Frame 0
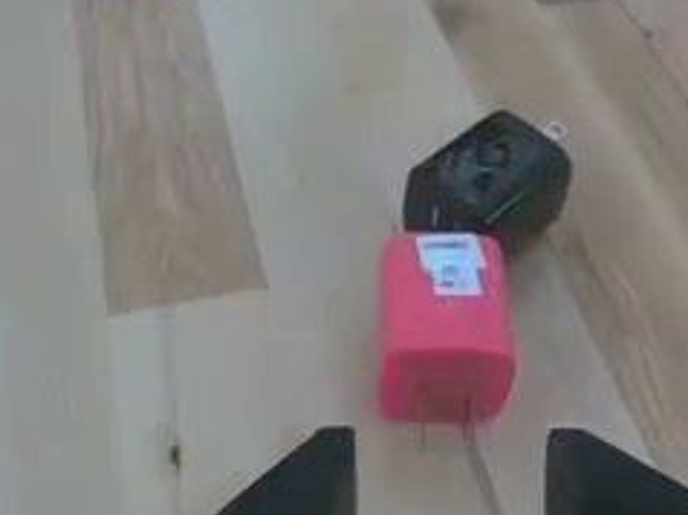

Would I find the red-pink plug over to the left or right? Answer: right
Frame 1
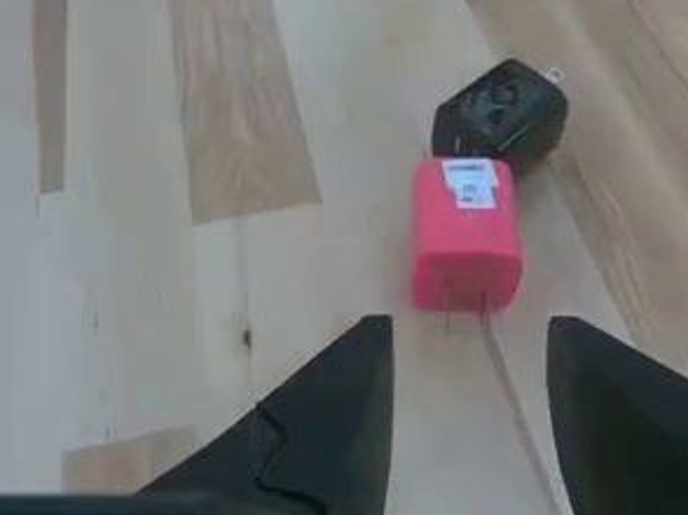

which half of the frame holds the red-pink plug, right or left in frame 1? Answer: right
